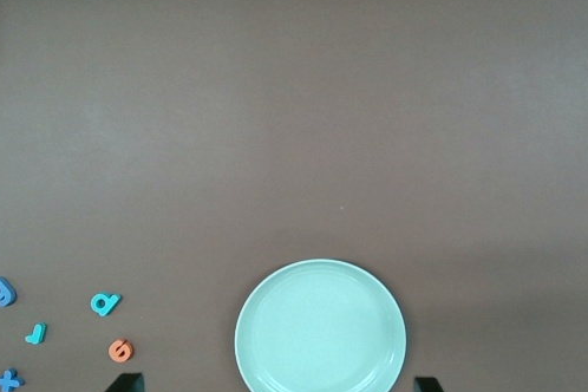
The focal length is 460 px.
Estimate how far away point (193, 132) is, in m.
0.525
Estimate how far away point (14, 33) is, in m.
0.514
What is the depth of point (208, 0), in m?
0.510
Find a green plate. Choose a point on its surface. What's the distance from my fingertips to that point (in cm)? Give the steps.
Where the fingertips would meet: pixel (283, 386), depth ≈ 16.4 cm
Green plate: pixel (319, 335), depth ≈ 54.7 cm
Forward = object depth - fingertip depth = 54.7 - 16.4 = 38.3 cm
Right of the fingertips ≈ 1.8 cm
Down from the fingertips ≈ 7.9 cm
Distance = sqrt(forward^2 + right^2 + down^2) = sqrt(38.3^2 + 1.8^2 + 7.9^2) = 39.1 cm
